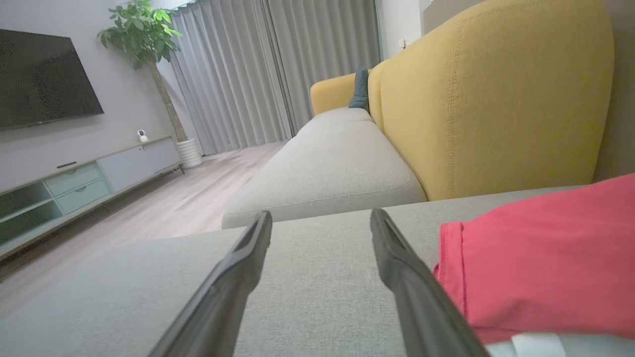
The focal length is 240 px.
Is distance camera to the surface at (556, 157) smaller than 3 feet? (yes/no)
Yes
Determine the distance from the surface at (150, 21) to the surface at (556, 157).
12.5 feet
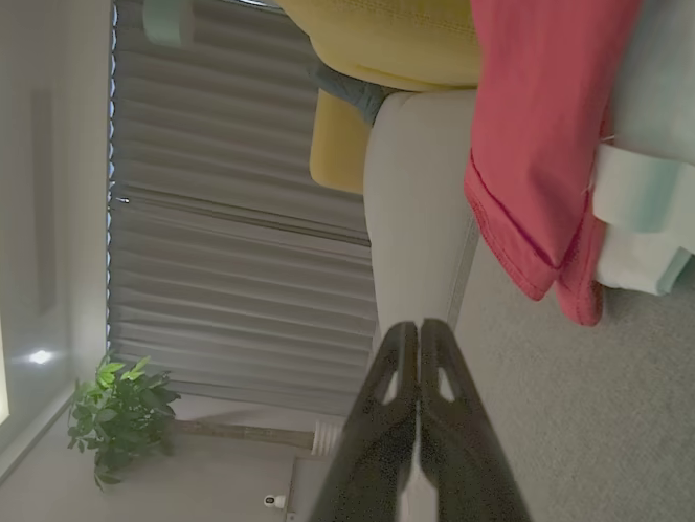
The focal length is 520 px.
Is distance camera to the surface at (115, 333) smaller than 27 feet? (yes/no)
Yes
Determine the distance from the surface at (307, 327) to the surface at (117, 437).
5.1 feet
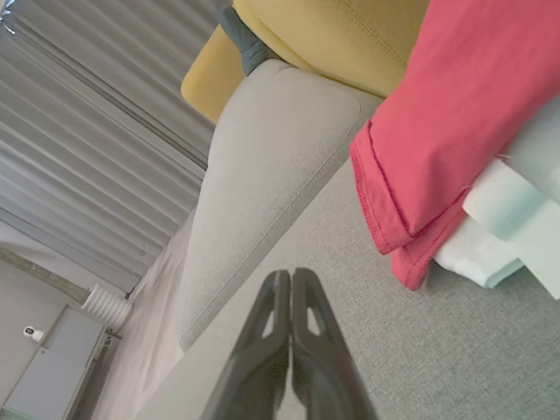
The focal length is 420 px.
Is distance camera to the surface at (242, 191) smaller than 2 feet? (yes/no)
No
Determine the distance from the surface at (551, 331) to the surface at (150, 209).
13.6 feet
